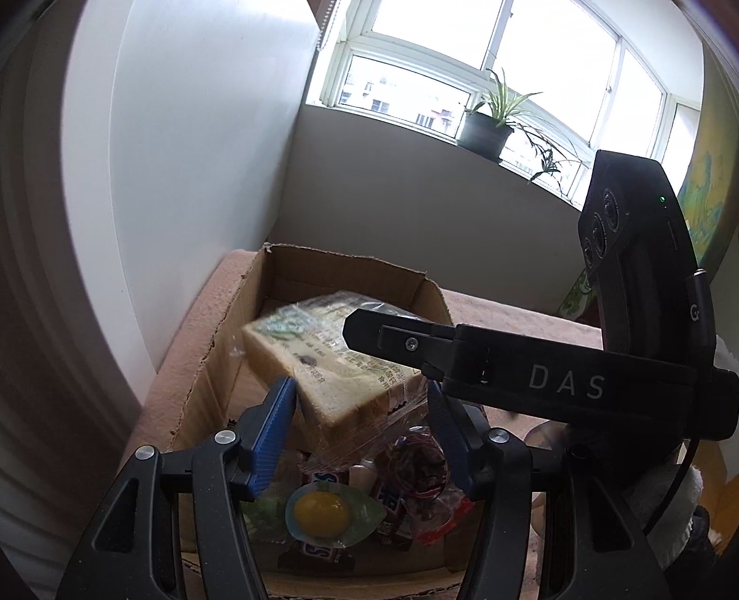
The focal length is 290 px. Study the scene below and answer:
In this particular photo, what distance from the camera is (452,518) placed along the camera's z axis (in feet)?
0.386

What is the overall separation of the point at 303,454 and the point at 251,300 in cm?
12.8

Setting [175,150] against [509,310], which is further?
[509,310]

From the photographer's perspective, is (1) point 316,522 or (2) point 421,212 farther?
(2) point 421,212

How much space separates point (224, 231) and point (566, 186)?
1963 millimetres

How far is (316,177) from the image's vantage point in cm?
68.5

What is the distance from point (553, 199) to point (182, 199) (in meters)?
0.950

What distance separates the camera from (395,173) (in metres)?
0.692

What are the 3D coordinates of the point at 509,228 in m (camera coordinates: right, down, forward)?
(0.432, -0.221, 0.803)

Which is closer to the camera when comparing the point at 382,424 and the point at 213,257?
the point at 382,424

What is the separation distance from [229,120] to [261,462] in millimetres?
310

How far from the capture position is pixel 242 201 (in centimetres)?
37.8

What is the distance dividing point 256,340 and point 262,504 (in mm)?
98

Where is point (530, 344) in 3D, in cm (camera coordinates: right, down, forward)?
(3.8, 1.0, 6.1)

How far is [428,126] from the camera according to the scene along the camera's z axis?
4.202 feet

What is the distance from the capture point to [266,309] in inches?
10.41

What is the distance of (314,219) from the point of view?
2.475 feet

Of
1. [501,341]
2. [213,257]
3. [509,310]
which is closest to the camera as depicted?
[501,341]

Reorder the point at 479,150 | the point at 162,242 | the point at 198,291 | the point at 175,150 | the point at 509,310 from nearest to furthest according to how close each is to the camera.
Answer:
the point at 175,150, the point at 162,242, the point at 198,291, the point at 509,310, the point at 479,150

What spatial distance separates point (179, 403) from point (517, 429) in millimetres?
296

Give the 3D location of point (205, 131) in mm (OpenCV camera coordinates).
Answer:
(-143, -150, 193)

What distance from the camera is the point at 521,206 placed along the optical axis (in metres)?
0.758

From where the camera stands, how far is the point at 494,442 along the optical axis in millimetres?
68
